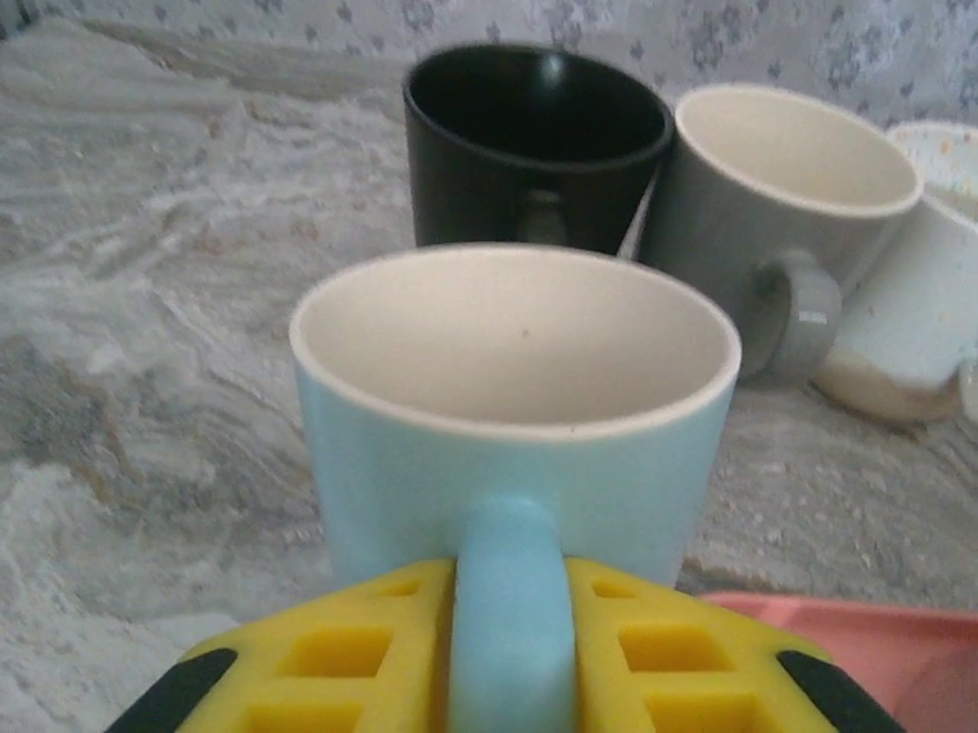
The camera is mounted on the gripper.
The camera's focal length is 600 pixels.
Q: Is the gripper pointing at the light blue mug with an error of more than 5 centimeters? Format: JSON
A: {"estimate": false}
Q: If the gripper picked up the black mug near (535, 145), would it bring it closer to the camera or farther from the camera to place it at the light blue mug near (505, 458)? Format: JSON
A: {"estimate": "closer"}
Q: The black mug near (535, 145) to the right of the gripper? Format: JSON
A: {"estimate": true}
